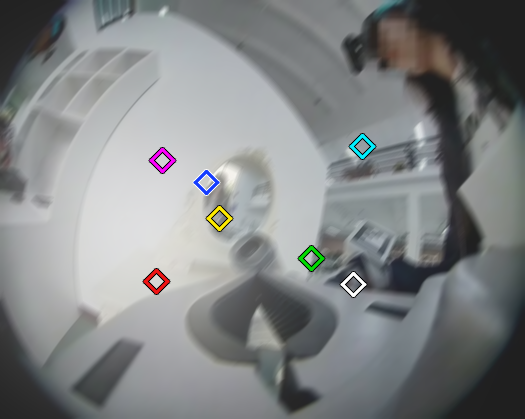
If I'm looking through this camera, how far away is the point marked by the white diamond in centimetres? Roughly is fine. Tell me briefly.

Approximately 12 centimeters.

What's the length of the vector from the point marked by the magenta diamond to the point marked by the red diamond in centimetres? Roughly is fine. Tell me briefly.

Roughly 62 centimeters in a straight line.

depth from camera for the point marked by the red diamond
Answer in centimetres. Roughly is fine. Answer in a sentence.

The point marked by the red diamond sits about 34 centimeters away.

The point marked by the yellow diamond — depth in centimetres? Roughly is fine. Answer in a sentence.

It's roughly 74 centimeters from the lens.

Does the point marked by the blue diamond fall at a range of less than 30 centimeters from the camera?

Nope

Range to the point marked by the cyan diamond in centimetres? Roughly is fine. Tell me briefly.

354 centimeters from the camera.

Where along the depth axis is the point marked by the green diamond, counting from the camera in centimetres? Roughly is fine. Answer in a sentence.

I'd say 116 centimeters.

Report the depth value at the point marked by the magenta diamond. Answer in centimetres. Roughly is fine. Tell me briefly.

57 centimeters or so.

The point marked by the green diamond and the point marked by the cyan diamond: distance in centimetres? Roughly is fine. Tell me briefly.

About 498 centimeters, straight-line.

